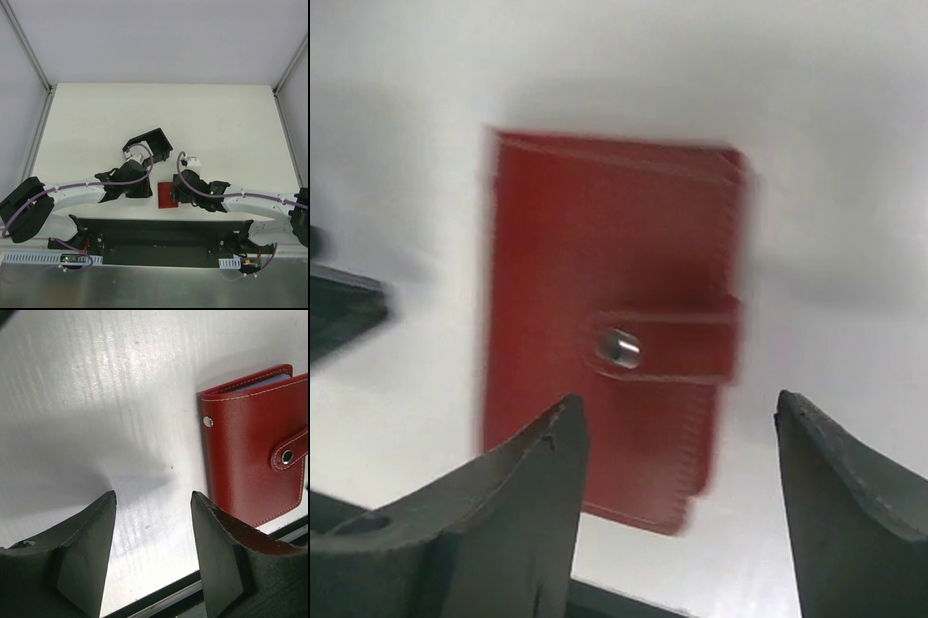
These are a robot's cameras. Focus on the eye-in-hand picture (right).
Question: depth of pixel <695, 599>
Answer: The depth is 20.7 cm.

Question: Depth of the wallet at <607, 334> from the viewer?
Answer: It's about 18.0 cm away.

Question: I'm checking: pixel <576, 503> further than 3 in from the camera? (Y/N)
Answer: Y

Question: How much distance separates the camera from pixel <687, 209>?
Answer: It's 17.4 cm away.

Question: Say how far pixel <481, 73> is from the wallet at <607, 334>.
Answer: About 9.2 cm, straight-line.

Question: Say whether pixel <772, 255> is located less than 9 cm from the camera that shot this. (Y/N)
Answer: N

